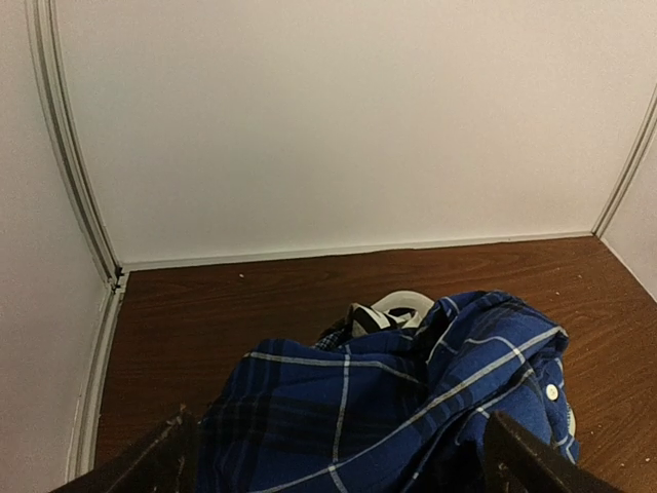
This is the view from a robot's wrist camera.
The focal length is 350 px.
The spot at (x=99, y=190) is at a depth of 45 centimetres.
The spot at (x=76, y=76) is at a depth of 33 centimetres.
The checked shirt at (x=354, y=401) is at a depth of 20 centimetres.
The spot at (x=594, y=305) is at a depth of 56 centimetres.
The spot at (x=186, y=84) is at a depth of 39 centimetres.
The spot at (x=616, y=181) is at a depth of 70 centimetres.
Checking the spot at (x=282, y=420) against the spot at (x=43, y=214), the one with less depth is the spot at (x=282, y=420).
